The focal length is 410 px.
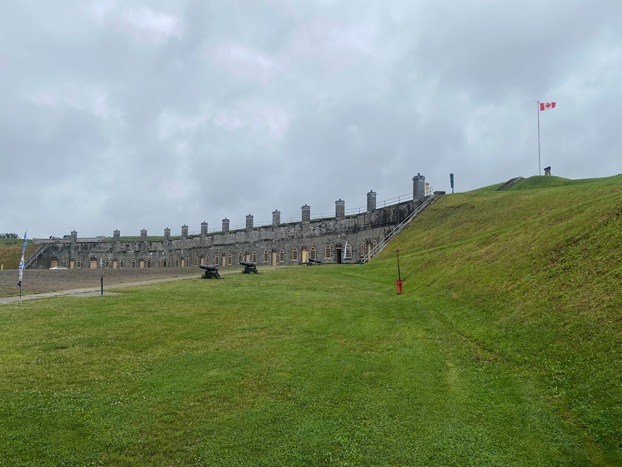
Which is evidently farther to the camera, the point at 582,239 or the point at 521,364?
the point at 582,239

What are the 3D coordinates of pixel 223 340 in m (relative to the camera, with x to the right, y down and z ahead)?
(-2.15, 2.63, 9.95)

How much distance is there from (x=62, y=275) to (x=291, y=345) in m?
31.4

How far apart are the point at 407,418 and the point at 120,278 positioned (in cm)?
2852

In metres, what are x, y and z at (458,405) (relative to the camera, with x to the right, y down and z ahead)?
(2.39, 2.78, 6.59)

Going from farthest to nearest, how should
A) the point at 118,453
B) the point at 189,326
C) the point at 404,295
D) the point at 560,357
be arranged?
the point at 404,295
the point at 189,326
the point at 560,357
the point at 118,453

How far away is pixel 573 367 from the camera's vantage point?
23.2 ft

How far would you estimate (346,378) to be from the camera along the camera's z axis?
7562mm

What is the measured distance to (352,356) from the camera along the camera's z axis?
8.87 meters

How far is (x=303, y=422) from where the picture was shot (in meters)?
5.96

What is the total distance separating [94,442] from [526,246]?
13677 mm

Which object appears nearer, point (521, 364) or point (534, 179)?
point (521, 364)

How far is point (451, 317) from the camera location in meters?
12.1

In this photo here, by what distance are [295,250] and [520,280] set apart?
43.9 metres

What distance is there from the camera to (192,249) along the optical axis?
70750 millimetres

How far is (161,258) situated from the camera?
74.4m

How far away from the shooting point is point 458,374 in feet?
25.8

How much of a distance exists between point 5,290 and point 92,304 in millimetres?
9544

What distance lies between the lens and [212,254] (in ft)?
221

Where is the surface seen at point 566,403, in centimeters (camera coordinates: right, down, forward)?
(403, 268, 641)

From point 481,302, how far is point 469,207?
22821 mm

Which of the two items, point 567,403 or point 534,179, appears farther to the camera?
point 534,179

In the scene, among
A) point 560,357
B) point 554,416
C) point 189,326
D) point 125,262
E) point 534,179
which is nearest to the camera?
point 554,416
